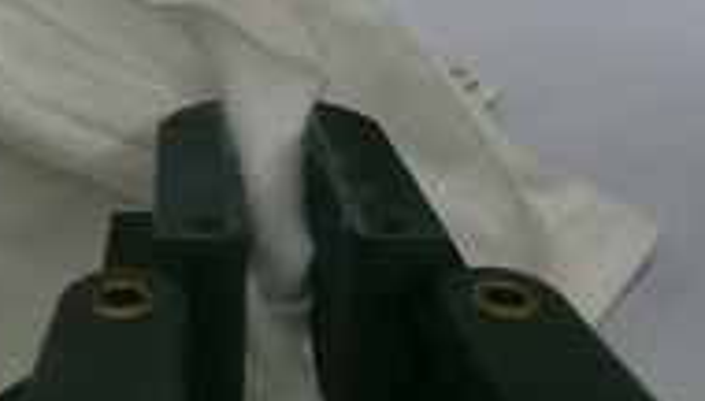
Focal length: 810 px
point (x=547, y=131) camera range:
258 millimetres
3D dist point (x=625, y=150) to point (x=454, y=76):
54 millimetres
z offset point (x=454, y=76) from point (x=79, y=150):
154 millimetres
